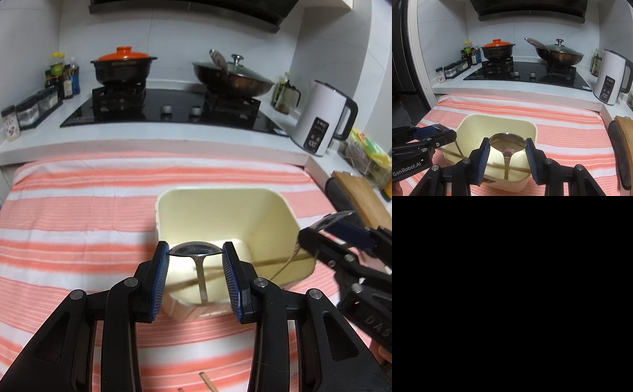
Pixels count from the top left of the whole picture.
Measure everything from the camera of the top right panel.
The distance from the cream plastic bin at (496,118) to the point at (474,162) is 15.5 cm.
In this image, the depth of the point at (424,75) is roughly 53.9 cm.
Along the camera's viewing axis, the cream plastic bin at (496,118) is 22.8 cm out.
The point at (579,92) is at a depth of 44.7 cm.
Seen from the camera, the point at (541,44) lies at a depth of 41.7 cm.
